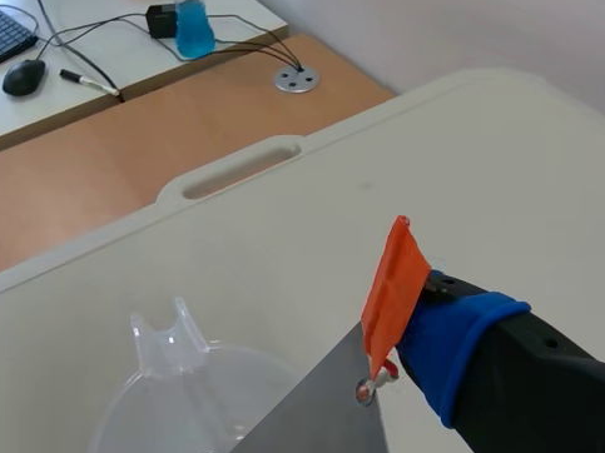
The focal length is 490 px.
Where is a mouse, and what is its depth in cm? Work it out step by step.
Pixel: (23, 78)
Edges: (4, 78), (43, 78)
Size in the image = 43 - 4 = 39 px
Physical size ≈ 6.5 cm
Depth = focal length · physical size / size in the image = 490 · 6.5 / 39 = 81.7 cm
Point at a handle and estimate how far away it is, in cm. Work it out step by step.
Pixel: (273, 150)
Edges: (157, 202), (302, 140)
Size in the image = √((302 - 157)² + (202 - 140)²) = 158 px
Physical size ≈ 13.2 cm
Depth = focal length · physical size / size in the image = 490 · 13.2 / 158 = 40.9 cm
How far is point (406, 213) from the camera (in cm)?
35.4
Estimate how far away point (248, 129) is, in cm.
76.0
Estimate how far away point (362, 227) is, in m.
0.35
